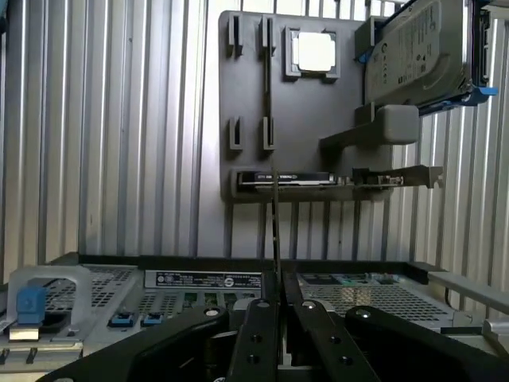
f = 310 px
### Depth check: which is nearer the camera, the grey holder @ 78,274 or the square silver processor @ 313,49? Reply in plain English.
Between the grey holder @ 78,274 and the square silver processor @ 313,49, the lens is nearest to the grey holder.

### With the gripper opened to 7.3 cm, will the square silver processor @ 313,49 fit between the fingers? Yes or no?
Yes.

